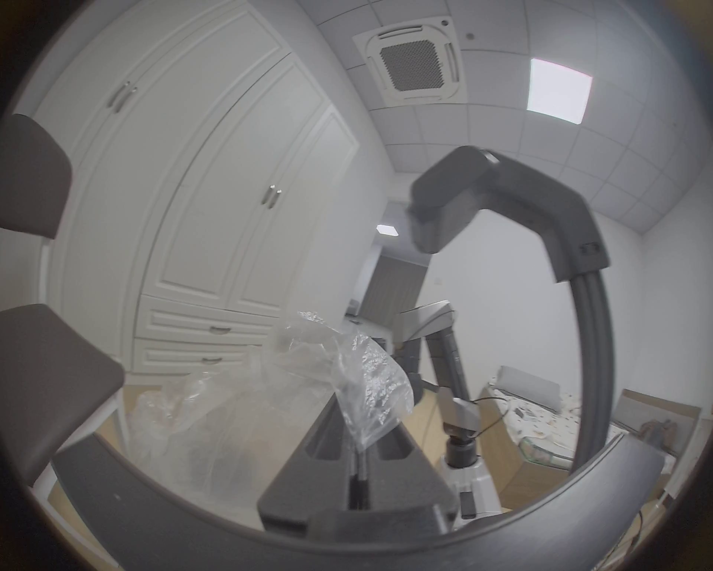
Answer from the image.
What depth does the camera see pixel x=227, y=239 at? Somewhere near 0.75 m.
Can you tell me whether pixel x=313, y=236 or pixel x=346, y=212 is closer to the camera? It looks like pixel x=313, y=236 is nearer.
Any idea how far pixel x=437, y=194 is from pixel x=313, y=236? Close to 1.10 m.
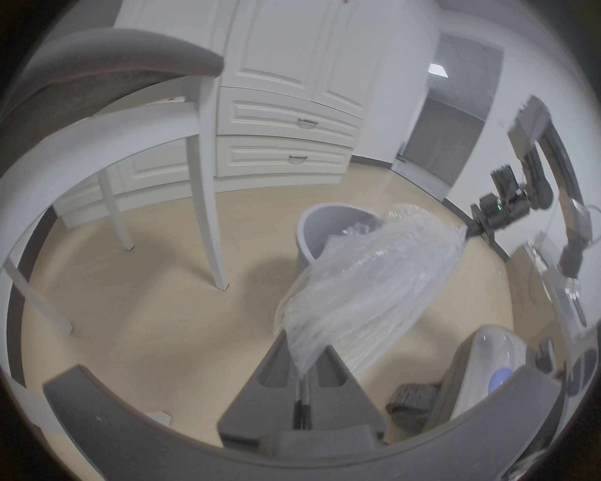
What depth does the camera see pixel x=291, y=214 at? Somewhere near 0.68 m.
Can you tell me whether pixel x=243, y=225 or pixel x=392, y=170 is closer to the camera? It looks like pixel x=243, y=225 is nearer.
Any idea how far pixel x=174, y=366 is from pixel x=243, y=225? Close to 0.46 m.
